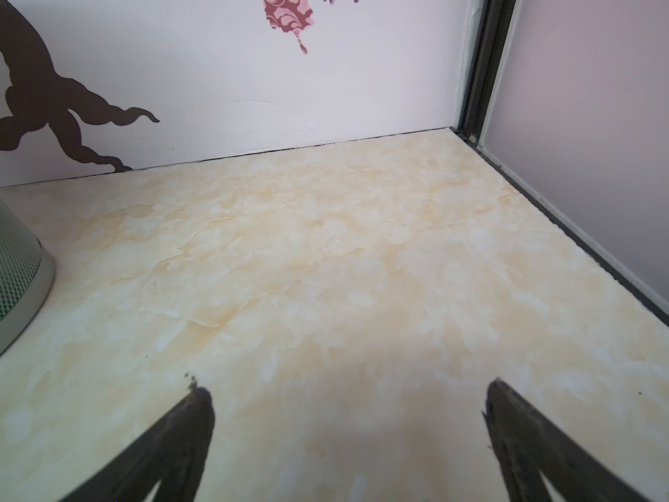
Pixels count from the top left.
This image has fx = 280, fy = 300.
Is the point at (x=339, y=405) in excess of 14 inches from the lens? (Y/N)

N

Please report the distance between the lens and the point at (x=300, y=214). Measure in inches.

The point at (x=300, y=214) sits 12.1 inches from the camera.

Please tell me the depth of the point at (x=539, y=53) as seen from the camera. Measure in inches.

The point at (x=539, y=53) lies at roughly 12.8 inches from the camera.

